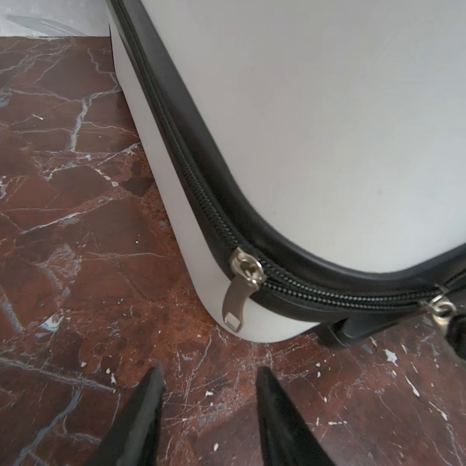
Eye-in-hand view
Judging sizes from this photo as if everything were the same distance away, would you underestimate or overestimate the size of the luggage at (362, 139) relative to the zipper slider at (246, 266)?
1. overestimate
2. underestimate
=> 1
Facing the same way as the lens, would the luggage at (362, 139) be off to your left or right?
1. left
2. right
=> 2
A vertical line sweeps across the photo from left to right. Which does it reach last, the zipper slider at (246, 266) or the luggage at (362, 139)?
1. the luggage
2. the zipper slider
=> 1
